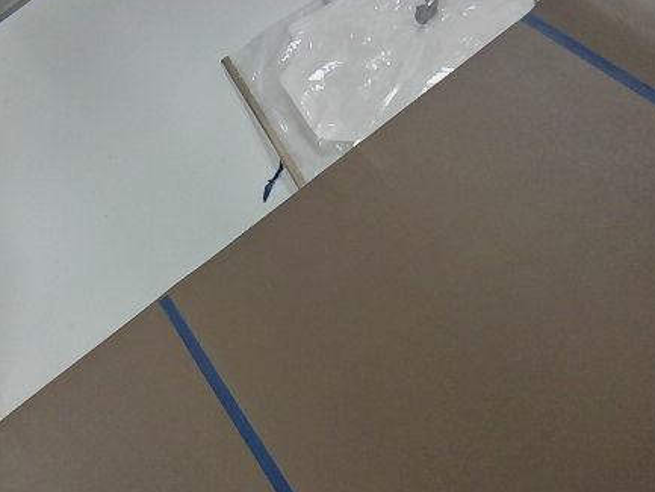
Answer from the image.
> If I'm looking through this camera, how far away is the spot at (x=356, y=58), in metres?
0.803 metres
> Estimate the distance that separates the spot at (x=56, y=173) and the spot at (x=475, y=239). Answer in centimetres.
55.6 centimetres
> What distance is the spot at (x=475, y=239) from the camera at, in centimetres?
53.6 centimetres
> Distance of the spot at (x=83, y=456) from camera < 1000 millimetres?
yes
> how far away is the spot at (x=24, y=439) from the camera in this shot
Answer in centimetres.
56.4 centimetres
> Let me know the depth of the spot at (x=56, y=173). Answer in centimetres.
85.9 centimetres
